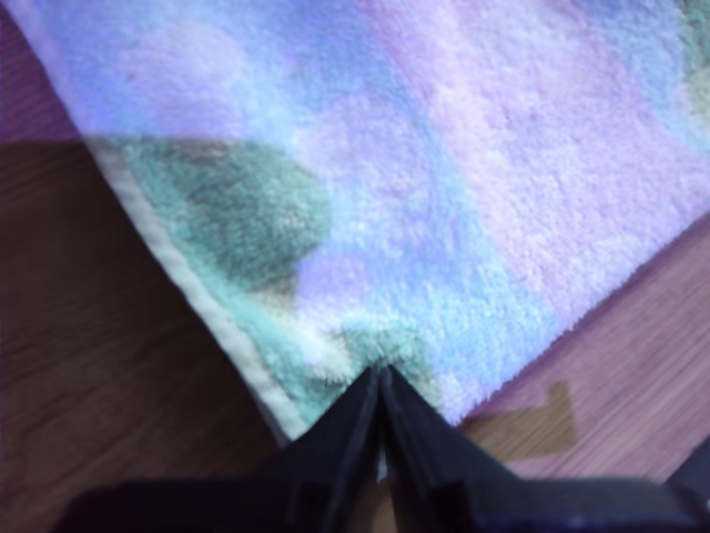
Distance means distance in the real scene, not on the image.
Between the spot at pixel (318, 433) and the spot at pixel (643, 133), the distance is 145 mm.
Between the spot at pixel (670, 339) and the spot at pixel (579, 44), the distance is 101 mm.
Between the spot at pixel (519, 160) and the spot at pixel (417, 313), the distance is 58 mm.
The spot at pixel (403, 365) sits 133 mm from the camera.
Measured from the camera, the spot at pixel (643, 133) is 166 mm away.
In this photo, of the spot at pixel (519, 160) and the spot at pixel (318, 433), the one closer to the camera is the spot at pixel (318, 433).
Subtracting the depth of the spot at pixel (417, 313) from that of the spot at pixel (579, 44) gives 28 mm.
